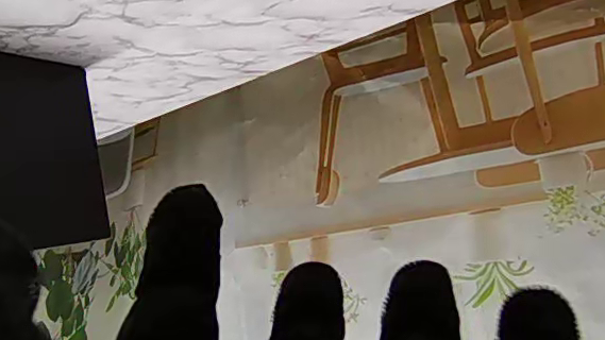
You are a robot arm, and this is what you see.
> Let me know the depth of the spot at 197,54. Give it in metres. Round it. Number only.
0.51
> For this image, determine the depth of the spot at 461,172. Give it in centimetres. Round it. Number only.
66
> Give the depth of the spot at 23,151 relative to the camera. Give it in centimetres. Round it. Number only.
42
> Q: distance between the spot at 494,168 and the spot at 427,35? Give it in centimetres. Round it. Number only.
18
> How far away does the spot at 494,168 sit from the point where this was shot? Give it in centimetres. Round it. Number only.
65
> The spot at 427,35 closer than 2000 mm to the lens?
Yes.
